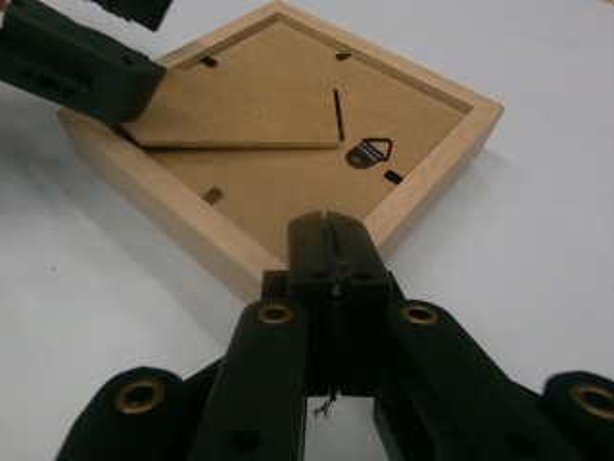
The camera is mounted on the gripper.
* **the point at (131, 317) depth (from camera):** 13.3cm
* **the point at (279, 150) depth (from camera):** 14.0cm
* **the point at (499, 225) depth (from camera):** 16.8cm
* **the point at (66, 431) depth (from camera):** 11.2cm
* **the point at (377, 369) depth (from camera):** 7.5cm
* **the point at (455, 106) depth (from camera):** 16.6cm
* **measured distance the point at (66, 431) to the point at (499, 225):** 16.4cm
